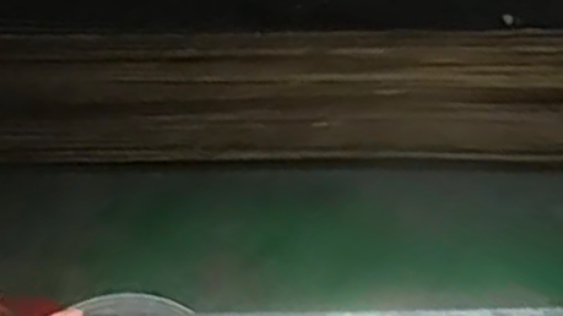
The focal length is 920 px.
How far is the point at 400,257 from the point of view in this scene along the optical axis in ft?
5.92

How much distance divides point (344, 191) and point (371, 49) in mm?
307

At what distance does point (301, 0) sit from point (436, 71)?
28.2 cm

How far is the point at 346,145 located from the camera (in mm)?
1775

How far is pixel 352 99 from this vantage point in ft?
5.64

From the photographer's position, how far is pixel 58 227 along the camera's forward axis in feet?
6.08

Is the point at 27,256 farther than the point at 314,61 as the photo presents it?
Yes

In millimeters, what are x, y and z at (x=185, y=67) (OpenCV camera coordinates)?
(-172, -163, 1651)

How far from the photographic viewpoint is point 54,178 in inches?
72.25

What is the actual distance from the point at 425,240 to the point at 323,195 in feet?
0.72

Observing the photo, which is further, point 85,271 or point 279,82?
point 85,271

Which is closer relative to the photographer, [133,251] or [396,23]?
[396,23]

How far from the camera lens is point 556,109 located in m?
1.71

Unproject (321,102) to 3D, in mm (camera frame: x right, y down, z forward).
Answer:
(76, -105, 1720)

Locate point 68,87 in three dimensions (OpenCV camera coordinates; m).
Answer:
(-0.389, -0.130, 1.684)

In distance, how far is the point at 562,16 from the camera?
5.186 feet

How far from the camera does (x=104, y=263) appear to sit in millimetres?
1852

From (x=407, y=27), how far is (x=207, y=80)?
37.7cm

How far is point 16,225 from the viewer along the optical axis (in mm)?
1847

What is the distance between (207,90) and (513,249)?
670 millimetres

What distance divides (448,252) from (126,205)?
2.102 feet
